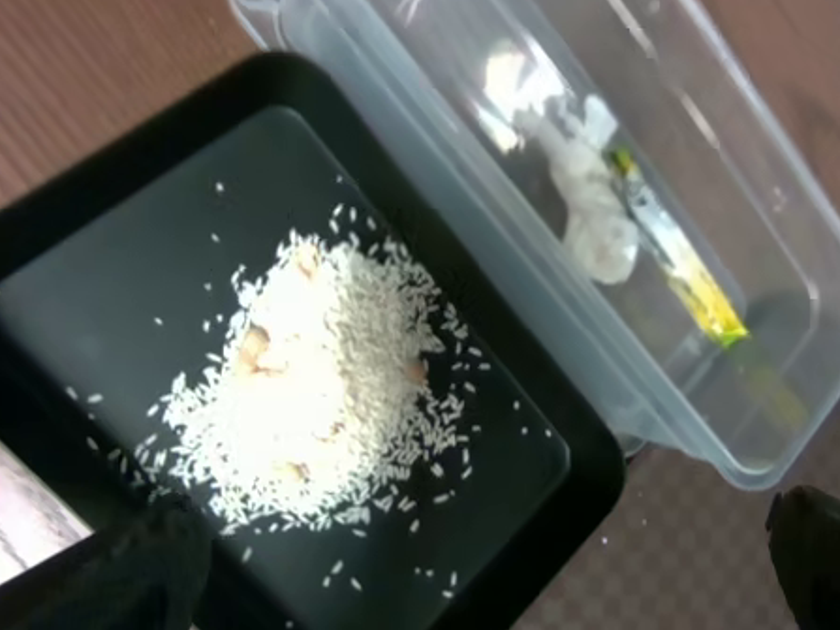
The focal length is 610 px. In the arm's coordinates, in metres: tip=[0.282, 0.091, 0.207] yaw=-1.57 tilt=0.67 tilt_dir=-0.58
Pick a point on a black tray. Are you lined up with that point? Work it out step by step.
Black tray: at (96, 256)
Going straight down, the gripper lands at: (302, 415)
Error right in the picture ≈ -0.089 m
Error up in the picture ≈ 0.070 m
Picture right, in the arm's axes = (cos(yaw), sin(yaw)) = (cos(-1.57), sin(-1.57)) = (0.001, -1.000)
Picture up, in the arm's axes = (-sin(yaw), cos(yaw)) = (1.000, 0.001)
Move = error right * picture right + error up * picture up = -0.089 * (0.001, -1.000) + 0.070 * (1.000, 0.001) = (0.070, 0.089) m
Target = tip + move = (0.282, 0.091) + (0.070, 0.089) = (0.352, 0.180) m
Distance to move = sqrt(0.070^2 + 0.089^2) = 0.113 m
Lined up (within 0.02 m)? 0.113 >= 0.02, so no
